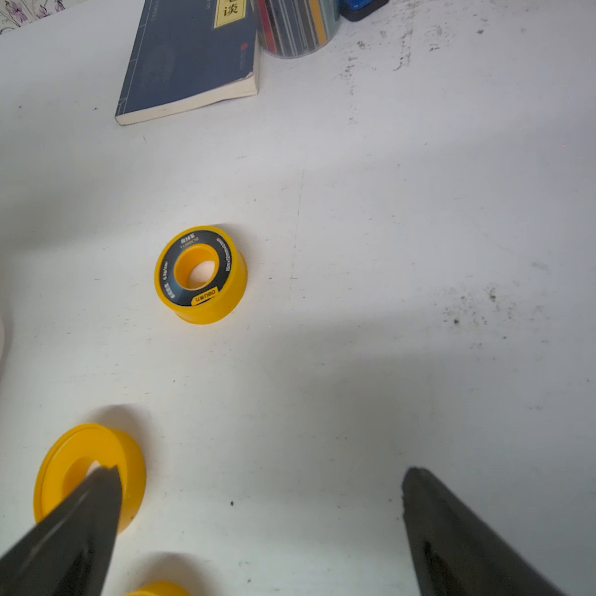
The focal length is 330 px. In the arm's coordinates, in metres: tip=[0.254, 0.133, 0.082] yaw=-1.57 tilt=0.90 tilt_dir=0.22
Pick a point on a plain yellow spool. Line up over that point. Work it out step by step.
Plain yellow spool: at (62, 458)
Spot straight below the gripper: (296, 473)
Offset right in the picture ≈ -0.126 m
Offset up in the picture ≈ 0.004 m
Picture right, in the arm's axes = (cos(yaw), sin(yaw)) = (cos(-1.57), sin(-1.57)) = (0.001, -1.000)
Picture up, in the arm's axes = (-sin(yaw), cos(yaw)) = (1.000, 0.001)
Move = offset right · picture right + offset up · picture up = -0.126 · (0.001, -1.000) + 0.004 · (1.000, 0.001) = (0.004, 0.126) m
New position = tip + move = (0.254, 0.133) + (0.004, 0.126) = (0.258, 0.259) m
Distance to move = √(0.004² + 0.126²) = 0.126 m
Already lined up (within 0.02 m)? 0.126 ≥ 0.02, so no
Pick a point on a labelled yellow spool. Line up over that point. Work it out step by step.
Labelled yellow spool: at (200, 273)
Spot straight below the gripper: (296, 473)
Offset right in the picture ≈ -0.056 m
Offset up in the picture ≈ 0.106 m
Picture right, in the arm's axes = (cos(yaw), sin(yaw)) = (cos(-1.57), sin(-1.57)) = (0.001, -1.000)
Picture up, in the arm's axes = (-sin(yaw), cos(yaw)) = (1.000, 0.001)
Move = offset right · picture right + offset up · picture up = -0.056 · (0.001, -1.000) + 0.106 · (1.000, 0.001) = (0.106, 0.056) m
New position = tip + move = (0.254, 0.133) + (0.106, 0.056) = (0.360, 0.189) m
Distance to move = √(0.106² + 0.056²) = 0.120 m
Already lined up (within 0.02 m)? 0.120 ≥ 0.02, so no
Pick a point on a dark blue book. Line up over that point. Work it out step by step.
Dark blue book: at (186, 57)
Spot straight below the gripper: (296, 473)
Offset right in the picture ≈ -0.083 m
Offset up in the picture ≈ 0.307 m
Picture right, in the arm's axes = (cos(yaw), sin(yaw)) = (cos(-1.57), sin(-1.57)) = (0.001, -1.000)
Picture up, in the arm's axes = (-sin(yaw), cos(yaw)) = (1.000, 0.001)
Move = offset right · picture right + offset up · picture up = -0.083 · (0.001, -1.000) + 0.307 · (1.000, 0.001) = (0.307, 0.083) m
New position = tip + move = (0.254, 0.133) + (0.307, 0.083) = (0.561, 0.216) m
Distance to move = √(0.307² + 0.083²) = 0.318 m
Already lined up (within 0.02 m)? 0.318 ≥ 0.02, so no
